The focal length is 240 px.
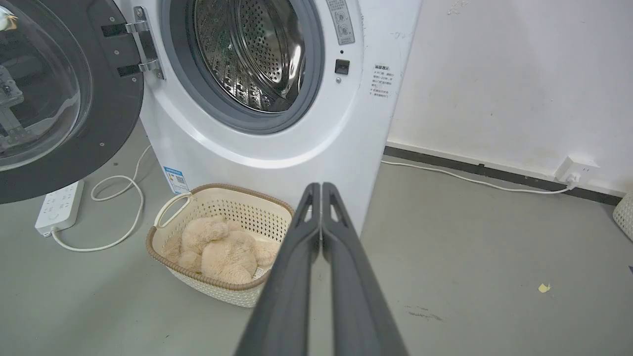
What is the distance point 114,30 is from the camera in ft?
1.429

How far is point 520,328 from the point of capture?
1.741ft

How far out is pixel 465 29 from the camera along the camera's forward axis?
0.714 m

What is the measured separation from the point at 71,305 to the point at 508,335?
1.005 meters

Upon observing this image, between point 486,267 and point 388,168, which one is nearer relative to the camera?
point 486,267

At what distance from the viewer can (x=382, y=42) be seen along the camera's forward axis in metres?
0.340

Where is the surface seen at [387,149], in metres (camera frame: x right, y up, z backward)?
(0.312, 0.106, -1.033)

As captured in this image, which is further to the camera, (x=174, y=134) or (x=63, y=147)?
(x=174, y=134)

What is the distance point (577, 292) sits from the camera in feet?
1.933

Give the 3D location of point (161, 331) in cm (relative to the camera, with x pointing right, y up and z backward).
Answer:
(-32.7, -33.8, -50.8)

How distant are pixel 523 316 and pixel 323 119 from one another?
0.661 m

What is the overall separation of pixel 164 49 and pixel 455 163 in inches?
39.99

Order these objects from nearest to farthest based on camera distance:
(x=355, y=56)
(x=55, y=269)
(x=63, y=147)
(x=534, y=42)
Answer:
1. (x=355, y=56)
2. (x=63, y=147)
3. (x=55, y=269)
4. (x=534, y=42)

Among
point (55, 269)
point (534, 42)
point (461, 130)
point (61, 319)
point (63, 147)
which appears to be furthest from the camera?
point (461, 130)

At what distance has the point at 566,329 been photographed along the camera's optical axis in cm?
52.2

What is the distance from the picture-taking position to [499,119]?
822 millimetres

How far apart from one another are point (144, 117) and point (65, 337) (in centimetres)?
52.5

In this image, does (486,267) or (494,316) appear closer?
(494,316)

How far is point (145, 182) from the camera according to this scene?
0.872m

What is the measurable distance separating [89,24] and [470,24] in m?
0.925

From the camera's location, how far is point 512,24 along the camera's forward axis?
0.669 m

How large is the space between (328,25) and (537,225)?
2.966 ft

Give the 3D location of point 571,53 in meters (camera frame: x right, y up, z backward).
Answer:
(0.741, 0.346, -0.654)
